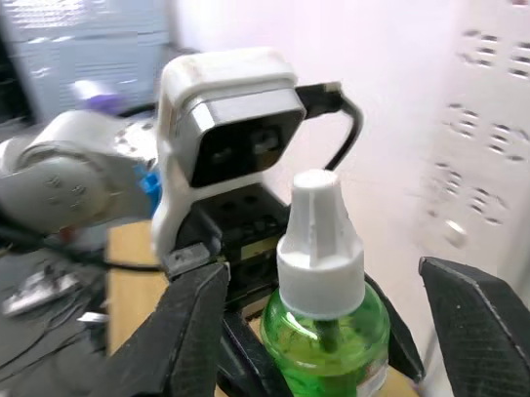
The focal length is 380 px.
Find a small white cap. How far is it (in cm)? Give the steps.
Location: (320, 248)
Endpoints: (316, 169), (323, 319)
Span in the image = √((323 − 316)² + (319 − 169)²) = 150 px
Real span ≈ 4.1 cm
Distance from the camera = focal length × real span ÷ span in the image = 380 × 4.1 ÷ 150 = 10.4 cm
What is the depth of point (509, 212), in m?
0.224
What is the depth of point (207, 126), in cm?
12.0
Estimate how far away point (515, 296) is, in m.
0.074
